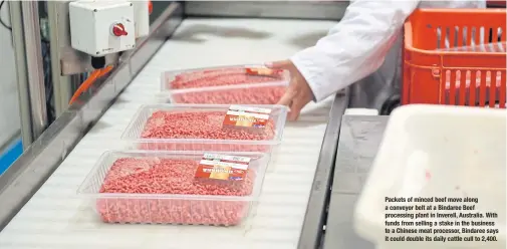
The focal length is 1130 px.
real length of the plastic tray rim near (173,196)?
~28 cm
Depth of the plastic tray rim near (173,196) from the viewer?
~168 cm
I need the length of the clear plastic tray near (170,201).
~27 cm
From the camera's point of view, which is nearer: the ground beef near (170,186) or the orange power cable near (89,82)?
the ground beef
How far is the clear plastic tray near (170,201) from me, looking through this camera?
~169 cm
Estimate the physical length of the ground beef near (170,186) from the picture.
~22 cm
